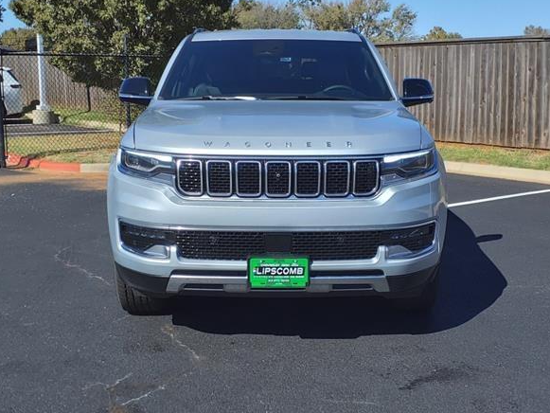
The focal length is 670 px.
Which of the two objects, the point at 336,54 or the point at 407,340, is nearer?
the point at 407,340

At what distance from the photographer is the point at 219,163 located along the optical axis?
11.5 ft

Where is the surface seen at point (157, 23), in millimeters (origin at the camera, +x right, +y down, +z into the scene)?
(-2449, -3823, 14030)

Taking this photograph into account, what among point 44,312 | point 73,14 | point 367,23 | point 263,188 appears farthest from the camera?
point 367,23

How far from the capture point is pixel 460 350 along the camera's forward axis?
3946 millimetres

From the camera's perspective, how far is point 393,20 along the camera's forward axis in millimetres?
57686

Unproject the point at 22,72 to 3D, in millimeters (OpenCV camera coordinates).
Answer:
(-10066, -5336, 26860)

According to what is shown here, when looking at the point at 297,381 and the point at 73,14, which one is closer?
the point at 297,381

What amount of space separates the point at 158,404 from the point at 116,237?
3.16 ft

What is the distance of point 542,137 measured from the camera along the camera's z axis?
13.1 meters

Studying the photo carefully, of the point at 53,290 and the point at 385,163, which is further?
the point at 53,290

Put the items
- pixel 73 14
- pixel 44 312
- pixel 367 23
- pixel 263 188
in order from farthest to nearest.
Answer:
pixel 367 23, pixel 73 14, pixel 44 312, pixel 263 188

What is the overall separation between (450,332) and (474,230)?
3.02 m

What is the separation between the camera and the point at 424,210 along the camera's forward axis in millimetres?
3616

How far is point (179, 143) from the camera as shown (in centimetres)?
359

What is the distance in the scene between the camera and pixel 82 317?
177 inches

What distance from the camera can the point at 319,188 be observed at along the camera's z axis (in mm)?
3544

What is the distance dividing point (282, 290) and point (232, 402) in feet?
2.05

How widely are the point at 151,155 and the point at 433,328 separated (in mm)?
2076

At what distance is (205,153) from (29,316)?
193 cm

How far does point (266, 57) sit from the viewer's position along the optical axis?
5.16 meters

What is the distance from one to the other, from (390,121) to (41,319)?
2.61 m

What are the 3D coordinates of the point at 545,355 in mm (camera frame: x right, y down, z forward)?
(1570, 864, 3887)
